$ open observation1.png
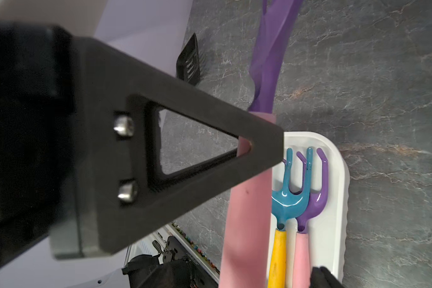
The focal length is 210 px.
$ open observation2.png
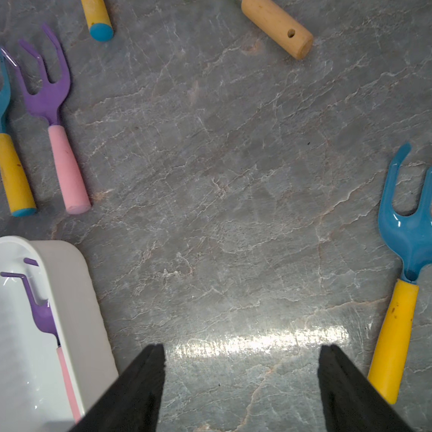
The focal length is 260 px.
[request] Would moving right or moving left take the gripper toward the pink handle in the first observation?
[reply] right
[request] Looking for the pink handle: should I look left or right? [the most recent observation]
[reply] left
